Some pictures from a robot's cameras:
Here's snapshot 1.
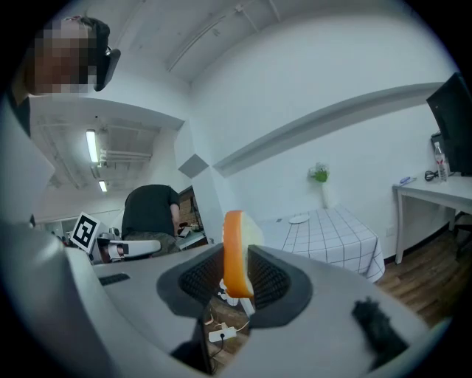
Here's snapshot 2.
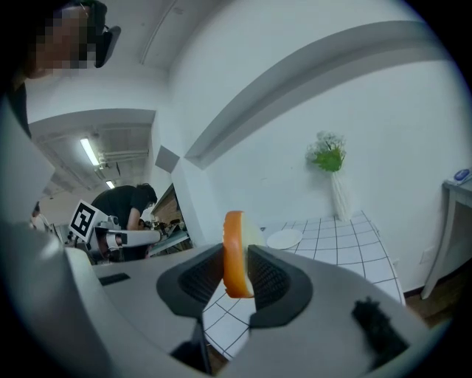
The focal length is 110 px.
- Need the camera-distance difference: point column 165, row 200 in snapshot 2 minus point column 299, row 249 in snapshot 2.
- Roughly 201.2 cm
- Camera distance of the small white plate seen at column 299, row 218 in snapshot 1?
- Roughly 75.4 cm
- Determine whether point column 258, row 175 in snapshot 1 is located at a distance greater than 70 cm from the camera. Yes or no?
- Yes
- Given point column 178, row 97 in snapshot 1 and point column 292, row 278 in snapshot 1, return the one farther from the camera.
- Point column 178, row 97 in snapshot 1
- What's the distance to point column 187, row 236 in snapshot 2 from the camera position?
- Roughly 115.5 cm
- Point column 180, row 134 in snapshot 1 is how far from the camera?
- Roughly 124.4 cm
